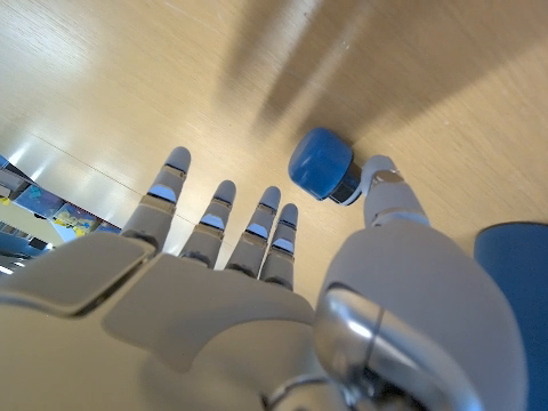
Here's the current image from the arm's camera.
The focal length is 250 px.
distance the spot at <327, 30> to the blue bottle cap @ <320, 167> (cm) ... 7.7
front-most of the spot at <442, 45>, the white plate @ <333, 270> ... no white plate visible
